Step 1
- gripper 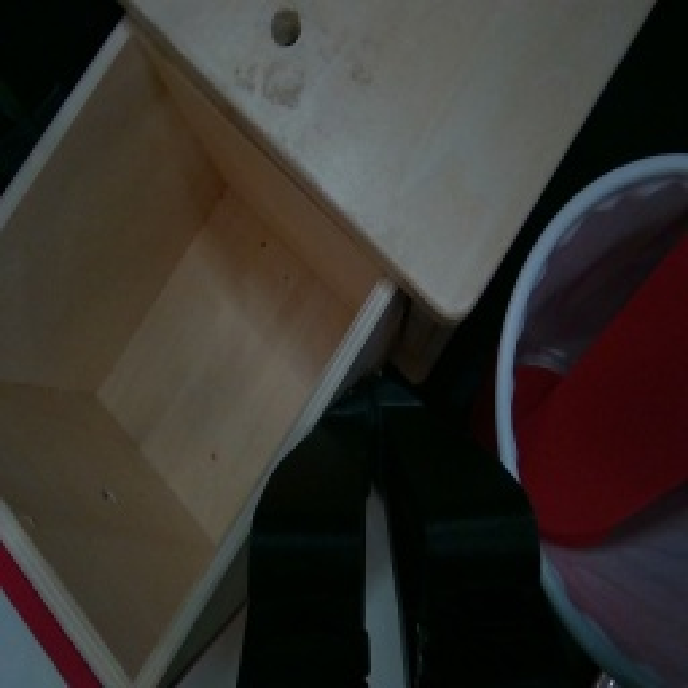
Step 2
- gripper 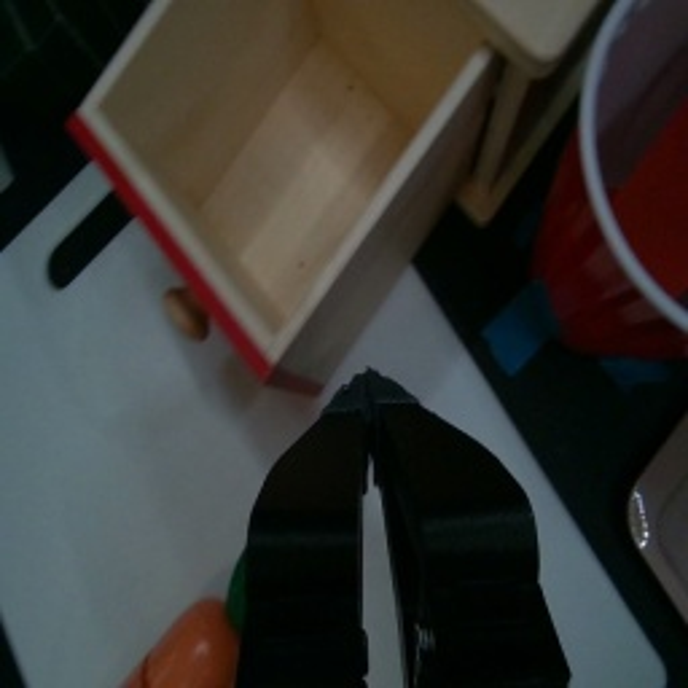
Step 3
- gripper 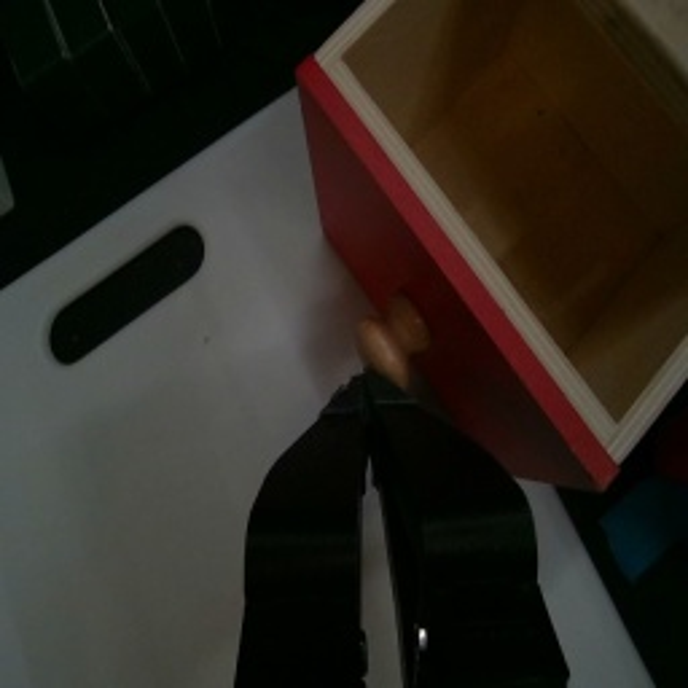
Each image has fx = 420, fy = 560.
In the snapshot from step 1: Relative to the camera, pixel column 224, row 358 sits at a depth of 21 cm.
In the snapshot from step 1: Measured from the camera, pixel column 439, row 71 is 12 cm away.
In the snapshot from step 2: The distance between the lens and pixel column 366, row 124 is 24 cm.
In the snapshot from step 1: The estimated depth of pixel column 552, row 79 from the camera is 12 cm.
